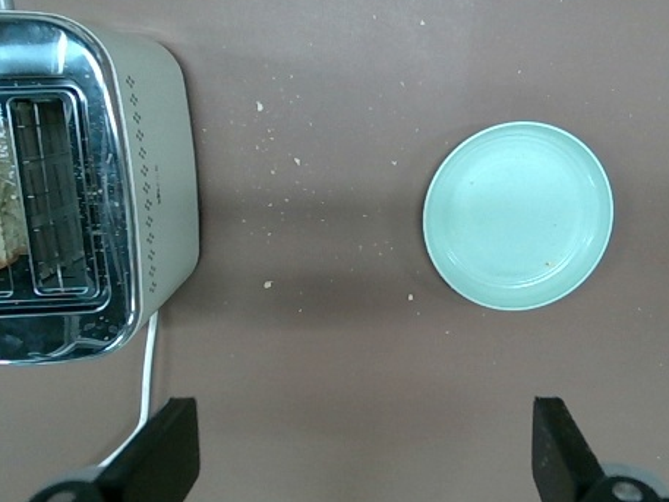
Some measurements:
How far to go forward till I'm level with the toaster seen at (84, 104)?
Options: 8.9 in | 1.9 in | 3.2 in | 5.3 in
8.9 in
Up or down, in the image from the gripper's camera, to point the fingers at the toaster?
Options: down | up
up
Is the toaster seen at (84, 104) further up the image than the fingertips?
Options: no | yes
yes
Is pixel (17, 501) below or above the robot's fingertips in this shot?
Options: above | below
below
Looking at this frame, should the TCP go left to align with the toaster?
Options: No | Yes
Yes
